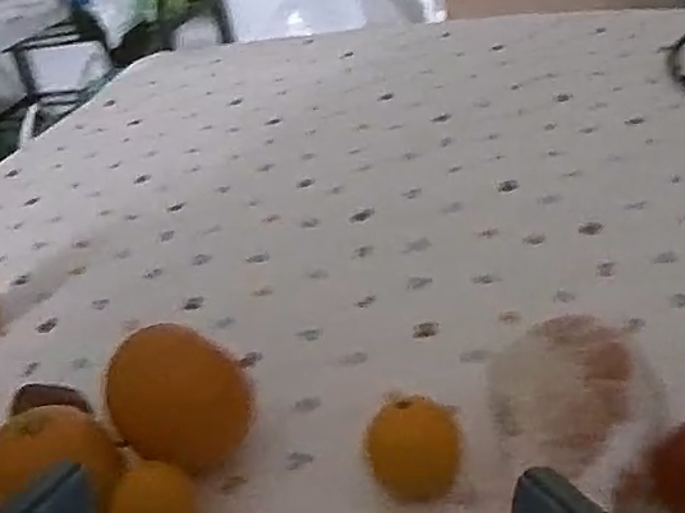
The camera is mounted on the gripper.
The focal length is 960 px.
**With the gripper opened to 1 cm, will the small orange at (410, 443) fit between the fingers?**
No.

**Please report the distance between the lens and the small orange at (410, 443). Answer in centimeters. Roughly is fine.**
23

